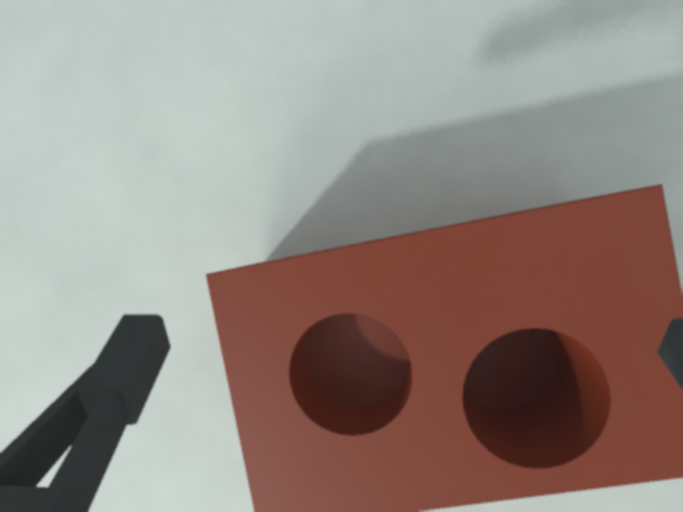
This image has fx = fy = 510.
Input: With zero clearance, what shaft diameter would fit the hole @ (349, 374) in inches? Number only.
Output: 1.5
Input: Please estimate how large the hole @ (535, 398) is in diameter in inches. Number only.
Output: 1.6
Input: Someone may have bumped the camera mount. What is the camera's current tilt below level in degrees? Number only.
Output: 83
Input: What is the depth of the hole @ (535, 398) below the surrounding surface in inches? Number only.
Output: 2.0
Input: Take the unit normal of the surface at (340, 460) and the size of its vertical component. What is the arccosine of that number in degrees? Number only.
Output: 0
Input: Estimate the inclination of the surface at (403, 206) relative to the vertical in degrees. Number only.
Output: 90
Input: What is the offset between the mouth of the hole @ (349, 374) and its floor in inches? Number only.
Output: 1.0
